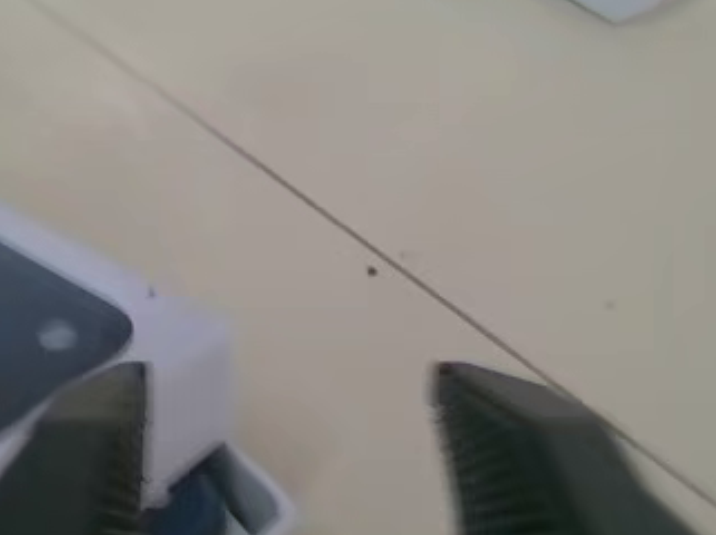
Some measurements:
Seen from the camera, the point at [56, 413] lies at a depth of 8 centimeters.
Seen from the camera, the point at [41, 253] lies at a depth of 16 centimeters.
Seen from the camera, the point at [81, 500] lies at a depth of 6 centimeters.
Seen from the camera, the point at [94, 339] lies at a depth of 15 centimeters.
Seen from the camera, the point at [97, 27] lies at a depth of 33 centimeters.
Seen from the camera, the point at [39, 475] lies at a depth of 7 centimeters.
